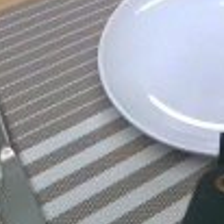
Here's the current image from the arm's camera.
Need the farther of pixel (114, 79) and pixel (64, 38) from the camera. Use a full sentence.
Answer:
Comparing how far pixel (114, 79) and pixel (64, 38) are from the camera, the farther is pixel (64, 38).
Work out how far the knife seen at (7, 170) is from pixel (62, 16). Roughly is fine. Use a full sentence.
Answer:
The distance from the knife seen at (7, 170) to pixel (62, 16) is 149 millimetres.
Range to the knife seen at (7, 170)? Roughly is fine. Use a full sentence.
Answer:
The distance from the camera to the knife seen at (7, 170) comes out to 330 millimetres.
Between pixel (216, 151) and pixel (109, 9), how far is it? Roughly is fine. Tell me briefly.
Answer:
From pixel (109, 9) to pixel (216, 151) it is 180 millimetres.
Estimate the camera's range to pixel (83, 1). Roughly is fine. Tell me briefly.
Answer:
Pixel (83, 1) lies at roughly 426 millimetres from the camera.
Distance between pixel (114, 79) and pixel (120, 129) please
Roughly is fine. Use a full sentence.
Answer:
Measured in 3D, the distance from pixel (114, 79) to pixel (120, 129) is 36 millimetres.
